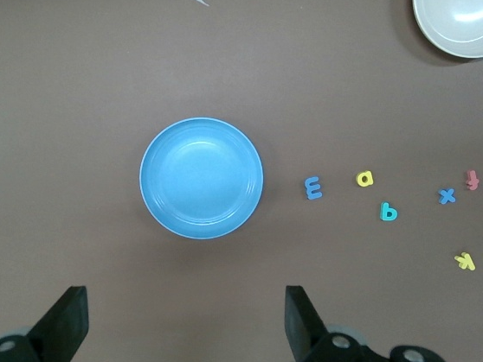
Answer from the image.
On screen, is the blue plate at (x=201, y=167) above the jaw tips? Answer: yes
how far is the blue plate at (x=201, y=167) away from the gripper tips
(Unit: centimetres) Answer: 39.3 cm
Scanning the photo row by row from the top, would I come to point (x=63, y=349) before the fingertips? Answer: no
